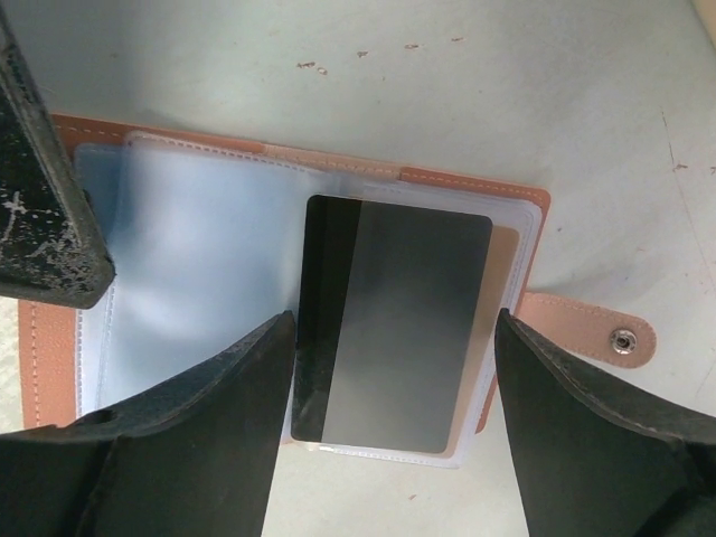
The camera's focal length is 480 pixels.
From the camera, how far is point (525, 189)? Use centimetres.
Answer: Approximately 17.0 cm.
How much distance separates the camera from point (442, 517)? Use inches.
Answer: Looks like 8.8 in.
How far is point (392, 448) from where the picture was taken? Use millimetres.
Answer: Somewhere near 189 mm.
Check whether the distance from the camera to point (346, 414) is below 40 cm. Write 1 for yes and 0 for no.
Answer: 1
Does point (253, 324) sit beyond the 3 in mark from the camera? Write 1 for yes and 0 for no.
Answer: 1
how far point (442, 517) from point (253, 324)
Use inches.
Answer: The distance is about 5.5 in.
